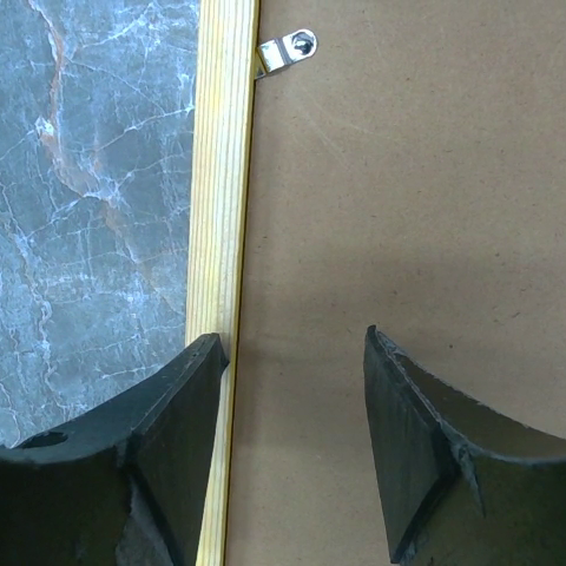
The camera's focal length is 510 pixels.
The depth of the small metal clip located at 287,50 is 0.145m.
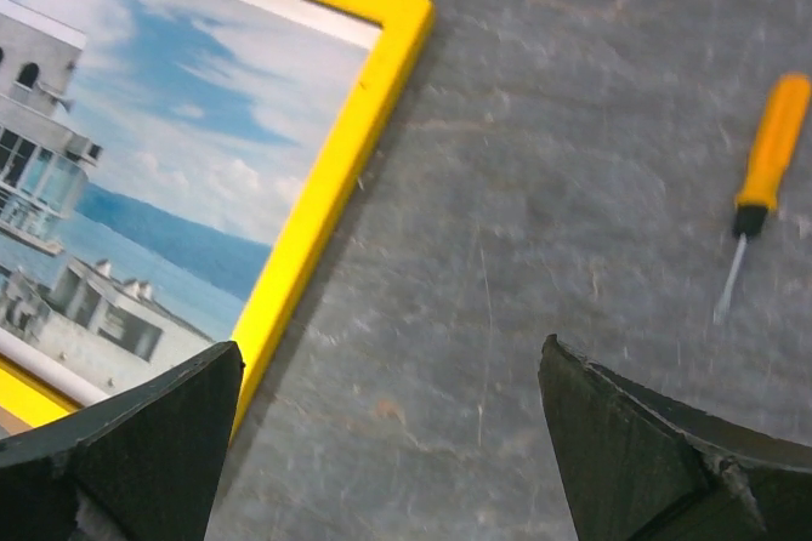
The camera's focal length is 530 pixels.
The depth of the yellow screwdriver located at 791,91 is 0.276m.
